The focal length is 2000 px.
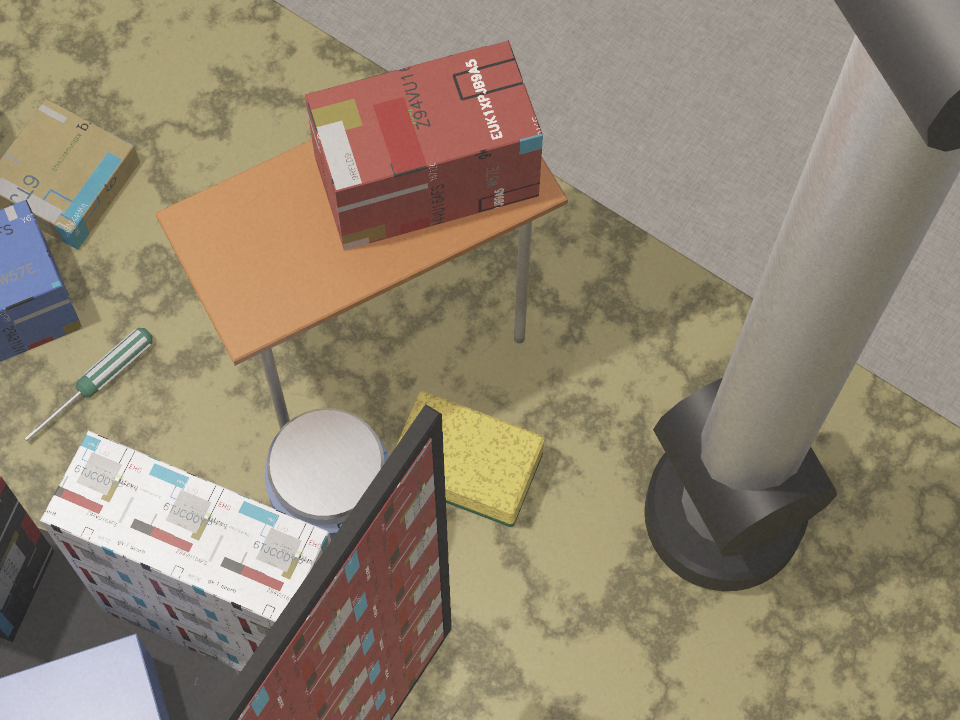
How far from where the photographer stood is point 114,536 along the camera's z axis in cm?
111.4

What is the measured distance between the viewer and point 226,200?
117.8 centimetres

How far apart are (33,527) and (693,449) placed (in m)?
0.42

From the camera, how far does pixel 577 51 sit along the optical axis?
2511 mm

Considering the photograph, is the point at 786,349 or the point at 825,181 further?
the point at 786,349

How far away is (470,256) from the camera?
1404 millimetres

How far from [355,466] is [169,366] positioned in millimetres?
217

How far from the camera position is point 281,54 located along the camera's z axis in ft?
4.80

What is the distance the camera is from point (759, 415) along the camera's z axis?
1.08m

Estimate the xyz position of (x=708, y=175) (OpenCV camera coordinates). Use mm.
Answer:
(279, -226, 2448)

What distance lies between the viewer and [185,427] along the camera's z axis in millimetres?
1357

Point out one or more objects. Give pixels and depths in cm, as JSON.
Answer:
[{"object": "screwdriver", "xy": [105, 369], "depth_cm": 135.7}, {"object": "sponge", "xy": [483, 459], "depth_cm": 131.4}]

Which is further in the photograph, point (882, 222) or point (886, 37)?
point (882, 222)

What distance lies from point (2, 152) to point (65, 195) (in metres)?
0.08

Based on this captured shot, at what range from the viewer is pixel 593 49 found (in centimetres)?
251.2

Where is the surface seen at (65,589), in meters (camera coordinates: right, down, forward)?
(-0.272, 0.151, 1.315)

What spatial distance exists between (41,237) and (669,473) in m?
0.44

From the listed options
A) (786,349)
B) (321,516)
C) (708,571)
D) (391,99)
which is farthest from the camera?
(708,571)
